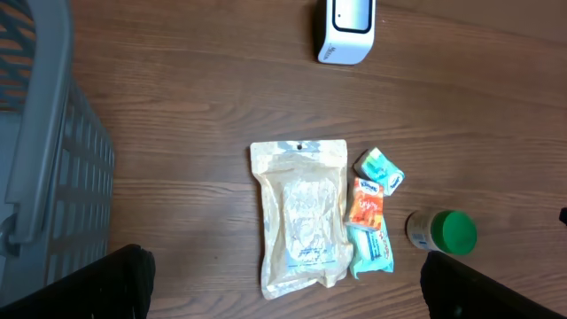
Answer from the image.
To avoid the green lid, the gripper should sidestep left.
To place the green lid at the small orange carton at <365, 216>, the robot would have to move it horizontally to the left in the image.
